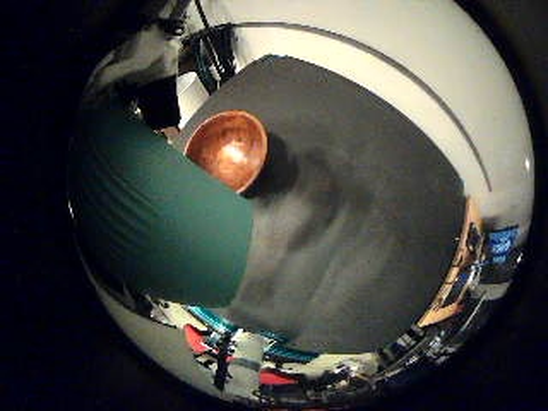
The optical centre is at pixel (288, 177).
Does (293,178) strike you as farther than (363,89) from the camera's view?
No

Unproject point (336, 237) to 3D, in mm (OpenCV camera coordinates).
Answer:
(82, 149, 280)

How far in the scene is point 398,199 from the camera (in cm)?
31.4

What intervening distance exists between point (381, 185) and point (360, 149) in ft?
0.38

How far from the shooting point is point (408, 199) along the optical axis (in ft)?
1.03

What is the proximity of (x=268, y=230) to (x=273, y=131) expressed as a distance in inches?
10.21

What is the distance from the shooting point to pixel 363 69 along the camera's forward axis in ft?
1.30

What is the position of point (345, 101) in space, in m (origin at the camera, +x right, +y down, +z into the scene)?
(0.149, -0.249, 0.398)

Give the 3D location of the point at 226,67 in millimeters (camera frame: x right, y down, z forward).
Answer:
(-436, -620, 542)

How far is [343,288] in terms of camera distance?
0.24 metres

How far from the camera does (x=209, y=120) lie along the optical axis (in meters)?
0.23

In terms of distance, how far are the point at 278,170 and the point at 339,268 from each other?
0.929ft

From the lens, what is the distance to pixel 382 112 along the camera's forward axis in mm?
401

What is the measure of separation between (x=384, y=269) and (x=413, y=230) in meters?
0.15

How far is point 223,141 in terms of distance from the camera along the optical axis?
282 mm

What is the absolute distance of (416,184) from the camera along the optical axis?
1.088 feet

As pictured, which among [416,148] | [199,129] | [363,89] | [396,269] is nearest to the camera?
[199,129]

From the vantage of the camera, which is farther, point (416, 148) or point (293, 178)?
point (416, 148)

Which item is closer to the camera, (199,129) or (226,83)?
(199,129)

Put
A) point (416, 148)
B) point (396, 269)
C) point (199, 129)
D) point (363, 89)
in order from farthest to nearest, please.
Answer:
point (363, 89) → point (416, 148) → point (396, 269) → point (199, 129)

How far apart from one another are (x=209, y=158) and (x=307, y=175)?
24.4 cm

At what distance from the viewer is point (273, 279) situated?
9.62 inches

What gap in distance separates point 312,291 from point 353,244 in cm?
15.5
